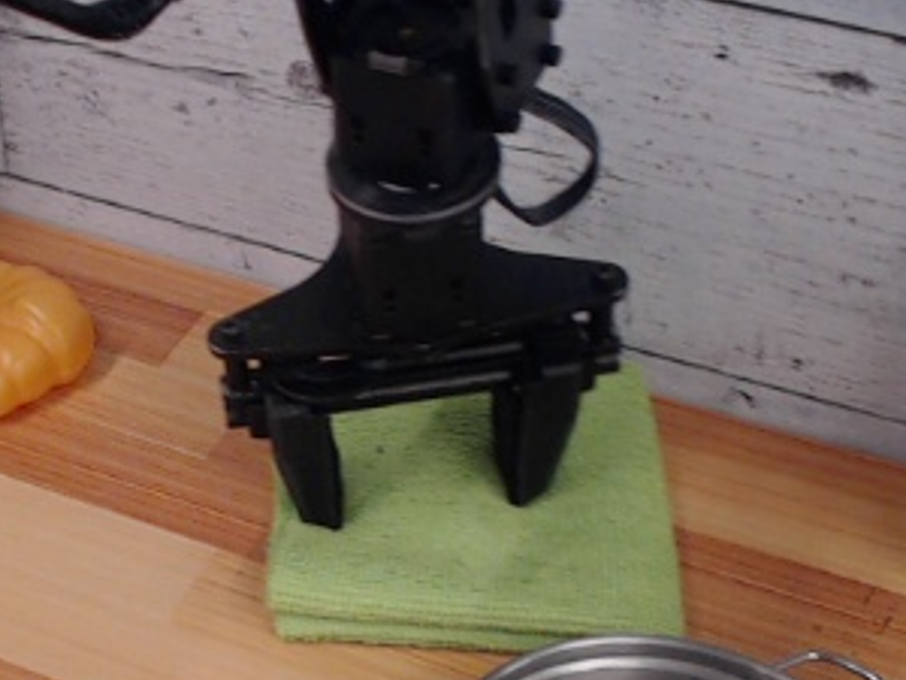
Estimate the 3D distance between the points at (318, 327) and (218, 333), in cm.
2.5
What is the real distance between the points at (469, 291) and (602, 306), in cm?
4.0
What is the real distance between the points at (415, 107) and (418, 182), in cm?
2.0
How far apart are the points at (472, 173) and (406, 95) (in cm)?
2.8
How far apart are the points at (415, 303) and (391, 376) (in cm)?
3.1
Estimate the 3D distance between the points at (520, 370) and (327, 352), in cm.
5.3
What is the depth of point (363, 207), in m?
0.409
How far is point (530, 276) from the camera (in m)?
0.454
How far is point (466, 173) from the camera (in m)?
0.411
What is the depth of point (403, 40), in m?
0.389
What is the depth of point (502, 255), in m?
0.461
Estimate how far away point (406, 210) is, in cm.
40.5
